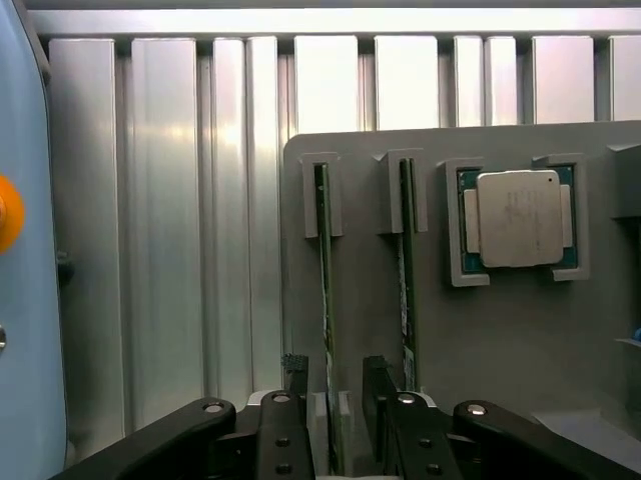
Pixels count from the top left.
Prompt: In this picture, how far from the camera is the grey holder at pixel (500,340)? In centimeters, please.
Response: 18.9

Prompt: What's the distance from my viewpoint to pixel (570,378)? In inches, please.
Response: 7.5

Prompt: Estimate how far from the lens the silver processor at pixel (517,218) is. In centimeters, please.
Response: 17.5

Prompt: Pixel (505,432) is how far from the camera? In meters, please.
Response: 0.090

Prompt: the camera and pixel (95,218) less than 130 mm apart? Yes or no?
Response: No.

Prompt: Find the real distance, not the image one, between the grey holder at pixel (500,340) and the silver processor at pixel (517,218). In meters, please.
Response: 0.060

